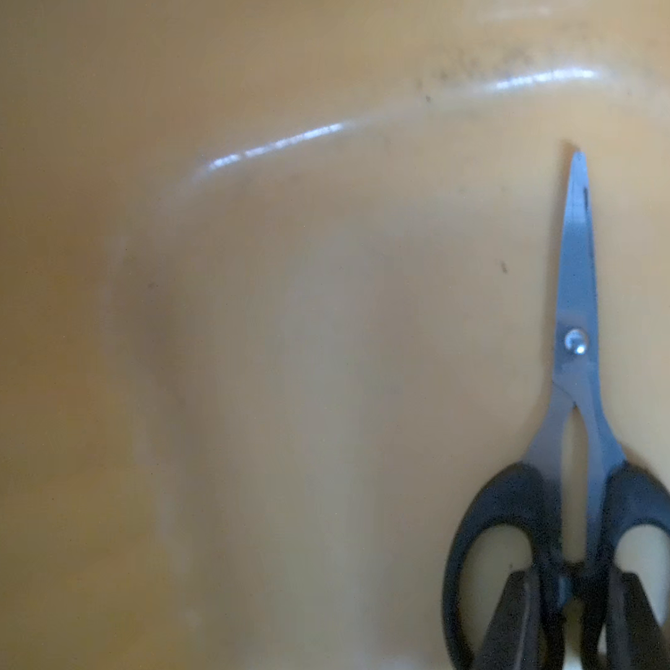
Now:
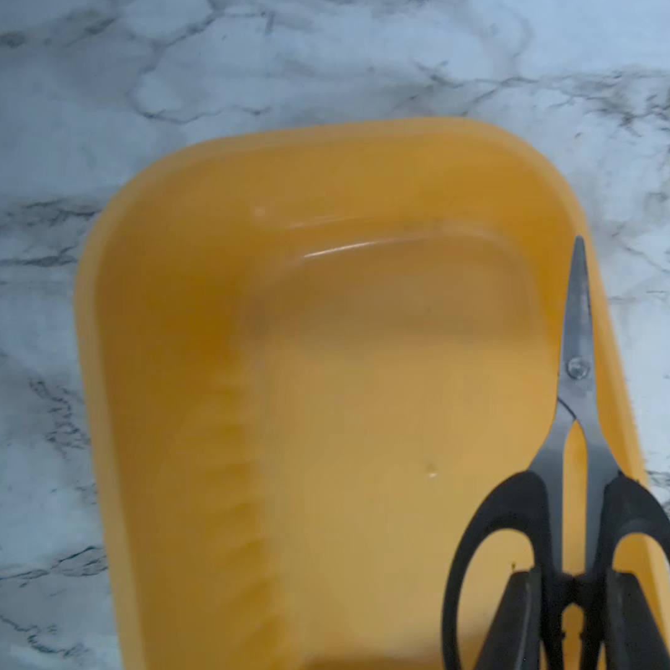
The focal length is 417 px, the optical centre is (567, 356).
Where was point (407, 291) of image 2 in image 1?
[468, 231]
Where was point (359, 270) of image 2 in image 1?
[362, 191]
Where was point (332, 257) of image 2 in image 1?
[302, 165]
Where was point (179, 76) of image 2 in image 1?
out of view
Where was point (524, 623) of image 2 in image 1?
on the gripper
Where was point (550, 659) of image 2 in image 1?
on the gripper
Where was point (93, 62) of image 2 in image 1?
out of view
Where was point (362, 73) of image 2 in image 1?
out of view
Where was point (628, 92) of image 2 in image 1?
out of view
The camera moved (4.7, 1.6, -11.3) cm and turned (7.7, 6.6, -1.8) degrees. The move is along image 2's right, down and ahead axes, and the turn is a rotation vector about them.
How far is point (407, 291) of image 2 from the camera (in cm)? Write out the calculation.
Match in image 1: (468, 231)
Lens distortion: small, but non-square pixels can throw off triangulation
Depth: about 20.5 cm
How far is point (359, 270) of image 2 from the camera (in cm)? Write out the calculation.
Match in image 1: (362, 191)
Lens distortion: small, but non-square pixels can throw off triangulation
Depth: about 20.2 cm
